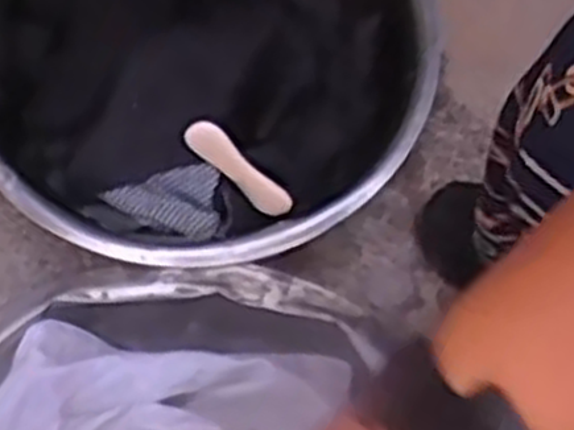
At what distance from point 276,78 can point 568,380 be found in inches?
16.59

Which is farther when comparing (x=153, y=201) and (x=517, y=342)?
(x=153, y=201)

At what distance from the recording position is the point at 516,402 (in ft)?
0.871

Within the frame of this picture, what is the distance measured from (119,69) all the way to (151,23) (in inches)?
1.49

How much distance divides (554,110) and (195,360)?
0.368 m

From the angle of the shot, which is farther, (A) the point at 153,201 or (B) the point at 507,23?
(B) the point at 507,23

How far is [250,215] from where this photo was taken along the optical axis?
0.669 meters

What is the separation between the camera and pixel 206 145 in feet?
2.152

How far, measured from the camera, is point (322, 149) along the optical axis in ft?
2.143

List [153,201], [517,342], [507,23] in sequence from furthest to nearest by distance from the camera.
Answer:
[507,23] → [153,201] → [517,342]

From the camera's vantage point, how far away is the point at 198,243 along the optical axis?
0.660 metres

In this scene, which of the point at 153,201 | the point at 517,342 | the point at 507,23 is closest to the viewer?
the point at 517,342

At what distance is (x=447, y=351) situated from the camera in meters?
0.274

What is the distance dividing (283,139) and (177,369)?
0.163 meters

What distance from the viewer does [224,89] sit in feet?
2.178

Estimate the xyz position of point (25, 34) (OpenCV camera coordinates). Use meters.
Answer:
(-0.187, -0.129, 0.711)

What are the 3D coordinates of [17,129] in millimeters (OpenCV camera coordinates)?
(-192, -61, 711)

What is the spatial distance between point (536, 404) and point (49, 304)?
17.05 inches

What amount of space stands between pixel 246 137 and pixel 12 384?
0.705 ft

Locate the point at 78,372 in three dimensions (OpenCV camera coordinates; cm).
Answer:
(-12.8, 9.7, 61.9)

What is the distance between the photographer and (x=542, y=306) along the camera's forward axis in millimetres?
266

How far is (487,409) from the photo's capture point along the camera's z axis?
265 millimetres
